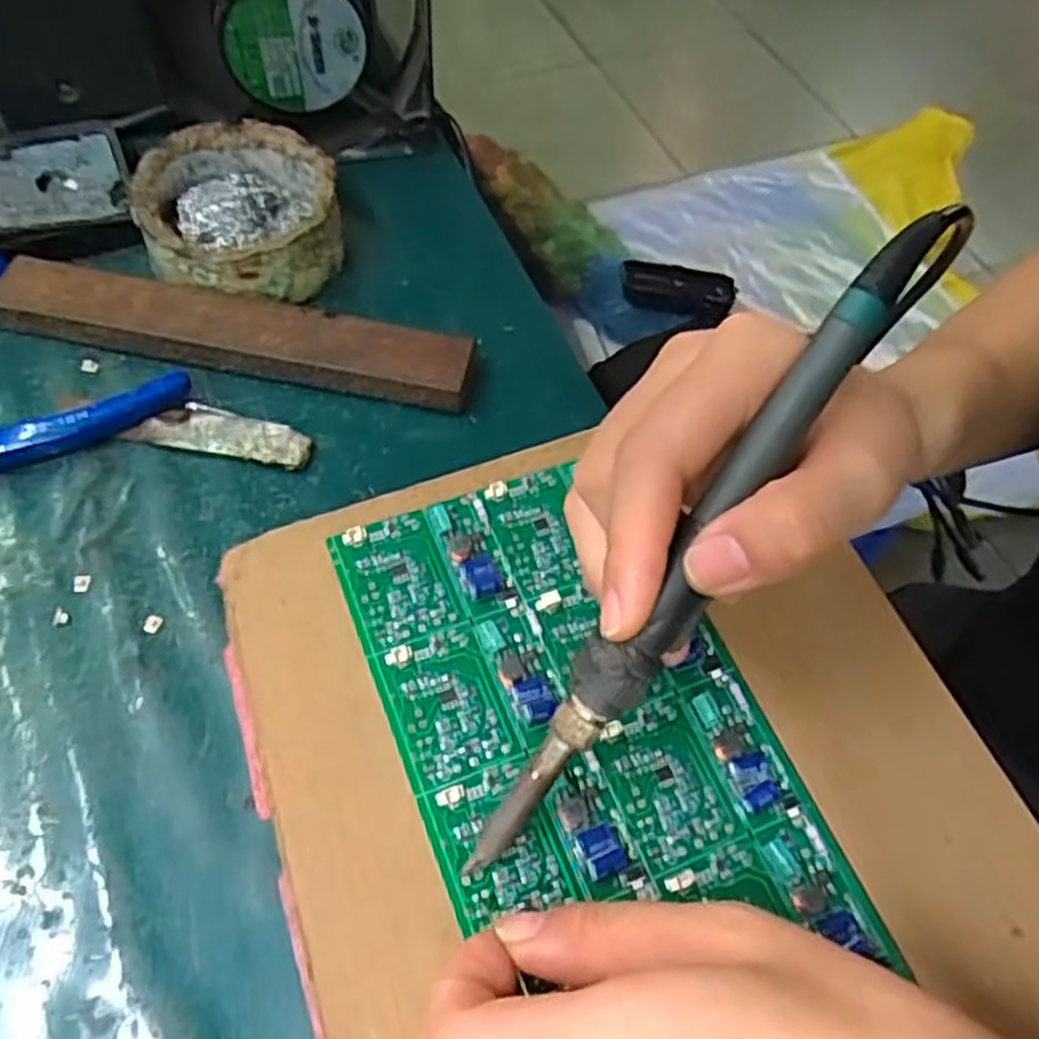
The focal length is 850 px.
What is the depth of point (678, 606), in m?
0.206
